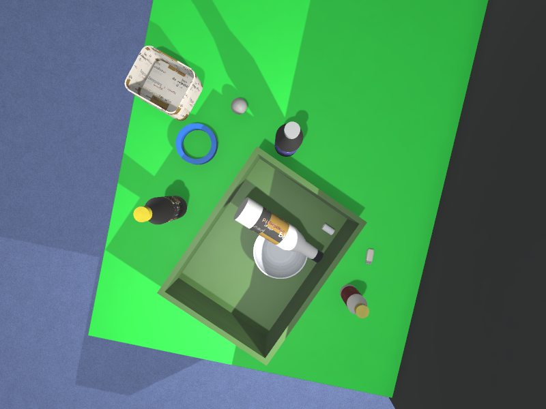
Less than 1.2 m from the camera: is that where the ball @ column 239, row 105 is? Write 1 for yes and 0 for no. 1
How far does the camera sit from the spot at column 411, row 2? 0.848 m
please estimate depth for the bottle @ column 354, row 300 0.778 m
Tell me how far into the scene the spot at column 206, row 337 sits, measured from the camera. 0.887 m
